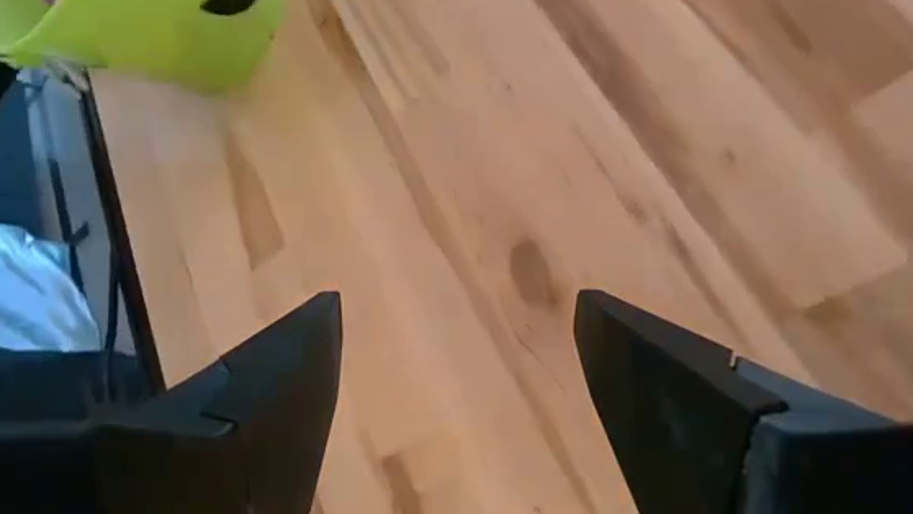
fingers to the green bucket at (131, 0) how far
24.6 cm.

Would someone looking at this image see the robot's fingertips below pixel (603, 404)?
No.

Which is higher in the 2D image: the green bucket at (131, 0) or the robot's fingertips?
The green bucket at (131, 0).

